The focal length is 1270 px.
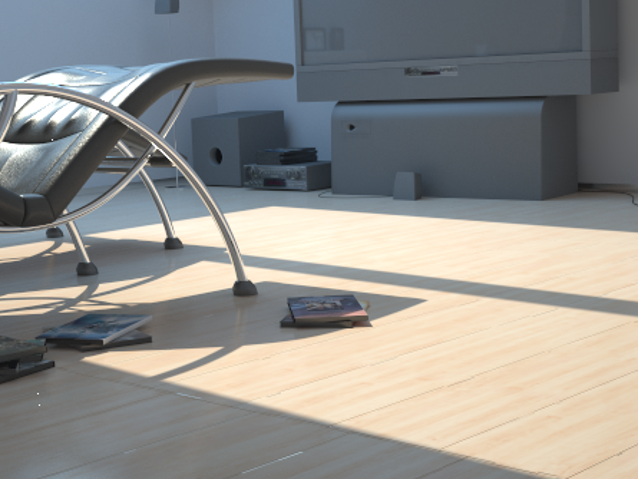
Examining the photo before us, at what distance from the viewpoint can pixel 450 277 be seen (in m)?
4.02

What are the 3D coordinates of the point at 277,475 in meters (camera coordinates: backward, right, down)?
(-2.12, -0.07, 0.39)

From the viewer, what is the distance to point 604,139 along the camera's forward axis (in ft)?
20.9

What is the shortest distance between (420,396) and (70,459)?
74 cm

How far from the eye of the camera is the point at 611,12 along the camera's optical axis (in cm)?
608

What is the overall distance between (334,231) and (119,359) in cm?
233

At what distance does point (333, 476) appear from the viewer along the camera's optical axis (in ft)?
6.91

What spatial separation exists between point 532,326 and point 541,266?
0.96m

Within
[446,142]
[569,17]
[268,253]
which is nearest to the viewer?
[268,253]

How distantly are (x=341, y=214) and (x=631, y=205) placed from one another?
50.4 inches

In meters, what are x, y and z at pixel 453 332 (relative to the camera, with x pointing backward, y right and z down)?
(-3.21, 0.33, 0.23)

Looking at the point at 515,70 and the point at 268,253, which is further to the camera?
the point at 515,70

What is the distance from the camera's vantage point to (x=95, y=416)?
2.51 metres

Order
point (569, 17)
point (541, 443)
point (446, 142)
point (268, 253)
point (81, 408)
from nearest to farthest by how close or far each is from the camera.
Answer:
1. point (541, 443)
2. point (81, 408)
3. point (268, 253)
4. point (569, 17)
5. point (446, 142)

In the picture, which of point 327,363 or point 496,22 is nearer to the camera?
point 327,363

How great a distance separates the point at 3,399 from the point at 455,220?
3.12 metres

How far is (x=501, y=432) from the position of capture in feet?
7.66

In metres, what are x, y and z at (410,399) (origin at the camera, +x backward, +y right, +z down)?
(-2.58, 0.18, 0.32)

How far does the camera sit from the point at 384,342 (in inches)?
123

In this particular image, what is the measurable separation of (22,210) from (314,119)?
447 cm

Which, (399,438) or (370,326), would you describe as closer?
(399,438)

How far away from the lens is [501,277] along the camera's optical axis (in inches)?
157

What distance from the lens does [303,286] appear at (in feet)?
13.0
